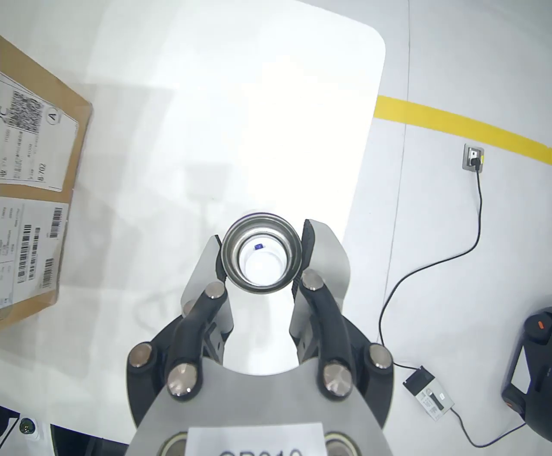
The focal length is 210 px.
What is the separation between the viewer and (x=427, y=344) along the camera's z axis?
92.9cm

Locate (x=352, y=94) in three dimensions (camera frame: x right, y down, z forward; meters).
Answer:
(0.105, -0.160, 0.245)

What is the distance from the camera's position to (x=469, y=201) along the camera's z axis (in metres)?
0.932

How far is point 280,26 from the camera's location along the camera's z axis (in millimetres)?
232

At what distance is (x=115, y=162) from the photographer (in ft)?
0.741

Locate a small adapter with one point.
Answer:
(429, 394)

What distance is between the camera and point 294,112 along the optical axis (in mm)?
241

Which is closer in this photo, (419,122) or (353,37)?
(353,37)

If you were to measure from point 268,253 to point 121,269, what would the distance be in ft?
0.709

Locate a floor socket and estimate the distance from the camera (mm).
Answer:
(470, 155), 925 mm

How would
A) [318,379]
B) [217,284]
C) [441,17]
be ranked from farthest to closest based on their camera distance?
1. [441,17]
2. [217,284]
3. [318,379]

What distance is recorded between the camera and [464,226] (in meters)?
0.931

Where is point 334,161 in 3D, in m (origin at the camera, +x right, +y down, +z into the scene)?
(0.081, -0.077, 0.249)

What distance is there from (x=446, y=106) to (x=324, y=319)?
1314 millimetres

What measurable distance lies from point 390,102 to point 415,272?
77.1 centimetres

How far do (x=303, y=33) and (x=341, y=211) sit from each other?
22.1 cm

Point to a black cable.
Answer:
(480, 216)

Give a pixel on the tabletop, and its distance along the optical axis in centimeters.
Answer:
(214, 107), 23.2 centimeters

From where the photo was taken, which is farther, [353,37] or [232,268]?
[353,37]

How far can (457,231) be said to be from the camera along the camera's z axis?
92.8cm

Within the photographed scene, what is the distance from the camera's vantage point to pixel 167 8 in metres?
0.219
